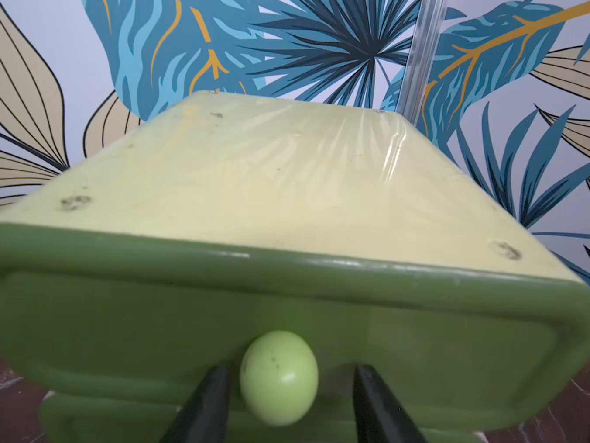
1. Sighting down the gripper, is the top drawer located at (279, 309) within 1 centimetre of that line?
Nope.
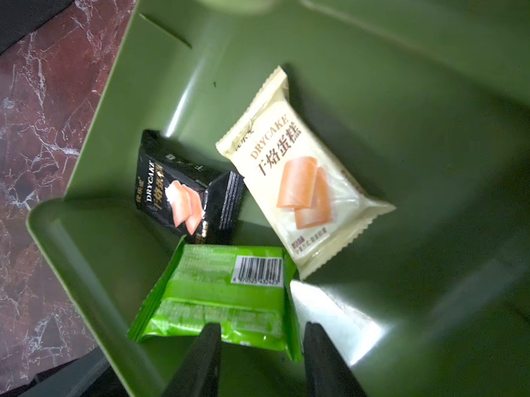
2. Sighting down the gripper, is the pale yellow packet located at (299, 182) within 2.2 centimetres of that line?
Nope.
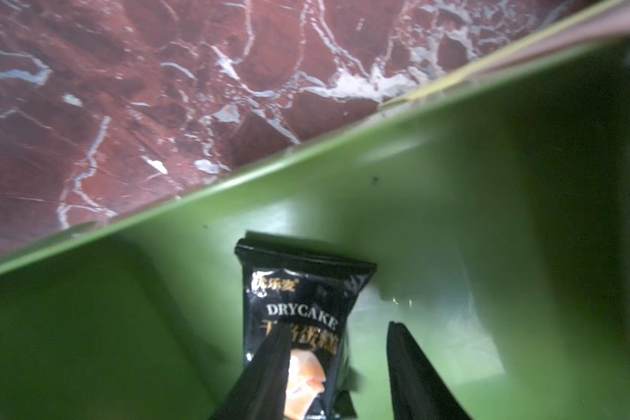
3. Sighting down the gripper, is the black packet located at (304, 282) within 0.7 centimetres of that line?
Nope.
